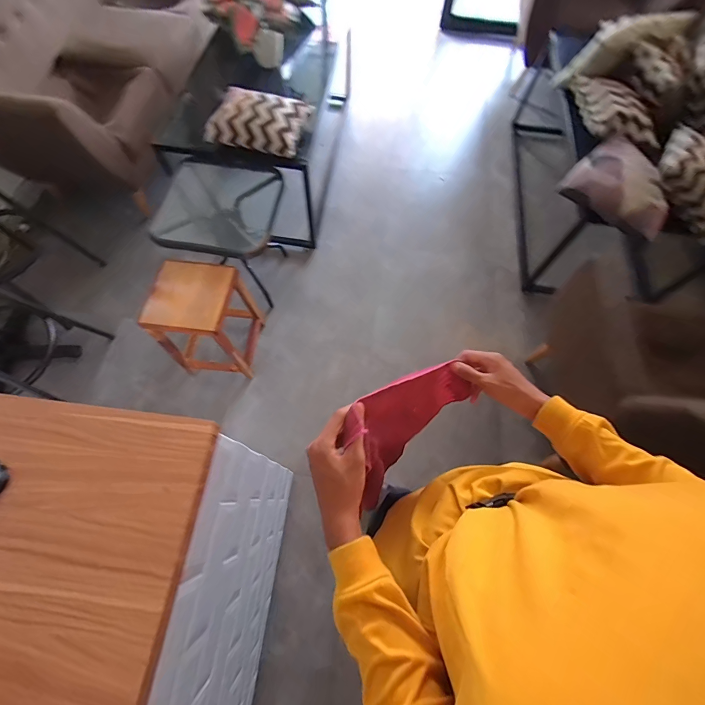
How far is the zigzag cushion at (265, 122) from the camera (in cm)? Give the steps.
Edge pixels: (212, 113), (304, 131)
Physical span ≈ 36.1 cm
Span in the image = √((304 − 212)² + (131 − 113)²) = 94 px
Focal length ≈ 340 px
Distance = focal length × physical span ÷ span in the image = 340 × 36.1 ÷ 94 = 130.6 cm
